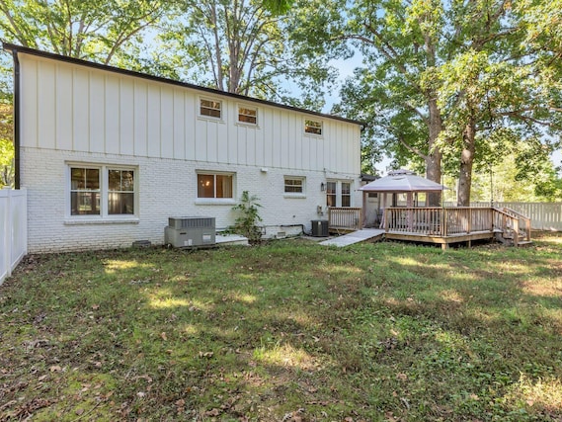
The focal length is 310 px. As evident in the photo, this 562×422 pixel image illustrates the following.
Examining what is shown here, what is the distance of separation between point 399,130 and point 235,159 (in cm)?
1058

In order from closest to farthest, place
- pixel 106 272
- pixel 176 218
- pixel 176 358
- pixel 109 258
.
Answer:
pixel 176 358
pixel 106 272
pixel 109 258
pixel 176 218

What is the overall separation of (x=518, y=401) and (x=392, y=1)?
1668 cm

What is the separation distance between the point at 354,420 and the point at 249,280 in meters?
3.90

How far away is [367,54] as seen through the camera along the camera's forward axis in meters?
16.7

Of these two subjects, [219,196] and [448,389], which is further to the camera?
[219,196]

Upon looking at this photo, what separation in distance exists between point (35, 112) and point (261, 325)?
838 cm

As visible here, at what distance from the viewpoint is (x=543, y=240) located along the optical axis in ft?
40.7

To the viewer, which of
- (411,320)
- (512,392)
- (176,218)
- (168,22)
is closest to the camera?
(512,392)

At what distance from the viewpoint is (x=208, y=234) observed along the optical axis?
9.57 metres

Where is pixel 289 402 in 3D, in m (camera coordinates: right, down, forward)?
(0.07, 1.48, 2.41)

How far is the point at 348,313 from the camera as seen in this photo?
4230 mm

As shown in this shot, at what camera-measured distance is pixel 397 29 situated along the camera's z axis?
14.8 metres

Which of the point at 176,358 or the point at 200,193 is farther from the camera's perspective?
the point at 200,193

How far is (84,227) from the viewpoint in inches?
344

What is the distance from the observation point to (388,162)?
20120 millimetres

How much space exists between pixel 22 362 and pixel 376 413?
10.5 feet

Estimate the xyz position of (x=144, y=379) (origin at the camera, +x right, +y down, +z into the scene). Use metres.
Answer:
(-1.17, 1.44, 2.68)

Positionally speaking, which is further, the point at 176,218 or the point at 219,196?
the point at 219,196

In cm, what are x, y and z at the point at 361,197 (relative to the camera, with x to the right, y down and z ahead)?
(399, -68, 1534)

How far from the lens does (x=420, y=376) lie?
278 cm

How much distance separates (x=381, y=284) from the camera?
18.7ft

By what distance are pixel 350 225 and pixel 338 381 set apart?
423 inches
